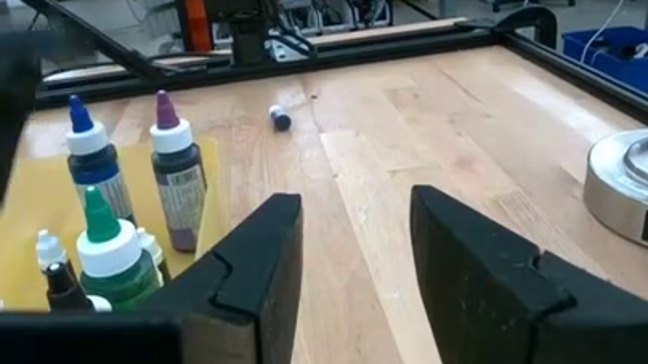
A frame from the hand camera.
The left/right displacement of the small bottle at 178,167 relative to the tool tip is 0.099m left.
For the fingertips to be even with the small bottle at 178,167, the arm must advance 0.221m.
